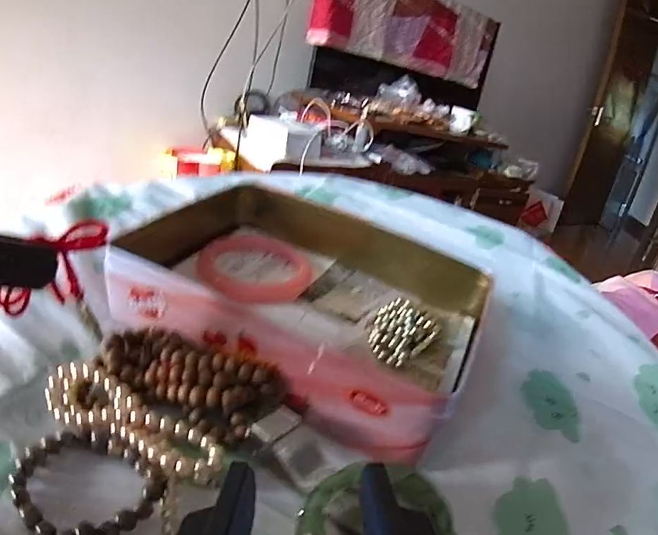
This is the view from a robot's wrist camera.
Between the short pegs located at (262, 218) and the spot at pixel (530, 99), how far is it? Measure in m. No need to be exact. can't see any short pegs
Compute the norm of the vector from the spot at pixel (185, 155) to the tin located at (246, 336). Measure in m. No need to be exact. 1.38 metres
